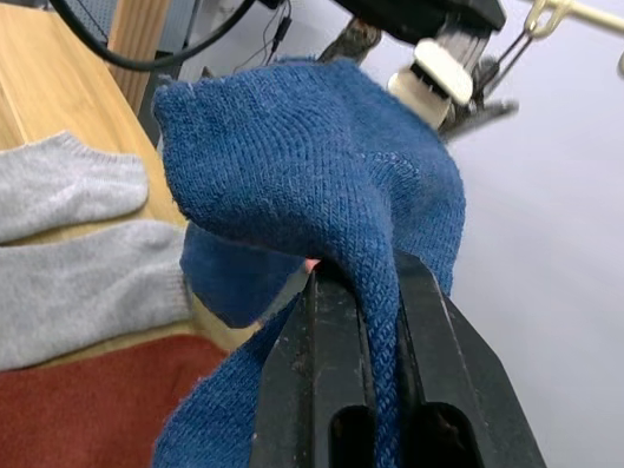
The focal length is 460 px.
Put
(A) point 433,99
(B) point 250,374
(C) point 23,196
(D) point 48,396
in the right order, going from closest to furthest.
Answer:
(B) point 250,374
(A) point 433,99
(D) point 48,396
(C) point 23,196

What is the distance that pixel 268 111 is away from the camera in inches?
4.11

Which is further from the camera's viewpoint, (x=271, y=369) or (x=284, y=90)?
(x=284, y=90)

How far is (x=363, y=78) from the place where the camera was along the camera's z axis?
13.6cm

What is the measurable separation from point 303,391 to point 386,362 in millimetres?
14

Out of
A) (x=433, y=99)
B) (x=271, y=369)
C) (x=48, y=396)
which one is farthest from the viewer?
(x=48, y=396)

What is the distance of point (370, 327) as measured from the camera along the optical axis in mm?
70

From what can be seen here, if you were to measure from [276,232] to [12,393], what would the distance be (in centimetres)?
21.2

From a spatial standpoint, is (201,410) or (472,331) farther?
(201,410)

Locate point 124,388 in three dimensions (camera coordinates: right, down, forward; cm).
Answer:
(-10.2, 8.4, 25.4)

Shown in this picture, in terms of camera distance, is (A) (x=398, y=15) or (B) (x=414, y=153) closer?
(B) (x=414, y=153)

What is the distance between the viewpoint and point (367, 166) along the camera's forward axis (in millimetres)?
101

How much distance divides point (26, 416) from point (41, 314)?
58 mm

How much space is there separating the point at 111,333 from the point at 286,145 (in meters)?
0.223

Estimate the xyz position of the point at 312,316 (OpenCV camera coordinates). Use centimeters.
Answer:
(0.0, 1.3, 7.2)

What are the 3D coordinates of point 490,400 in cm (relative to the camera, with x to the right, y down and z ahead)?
(2.3, 2.2, 6.0)

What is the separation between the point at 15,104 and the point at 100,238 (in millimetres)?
168

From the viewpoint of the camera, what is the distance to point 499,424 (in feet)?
0.190

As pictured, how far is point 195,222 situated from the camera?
0.336 feet

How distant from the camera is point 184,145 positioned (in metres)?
0.103

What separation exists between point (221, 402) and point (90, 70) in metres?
0.469

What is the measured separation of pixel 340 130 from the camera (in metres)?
0.103

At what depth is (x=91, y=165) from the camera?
361 millimetres
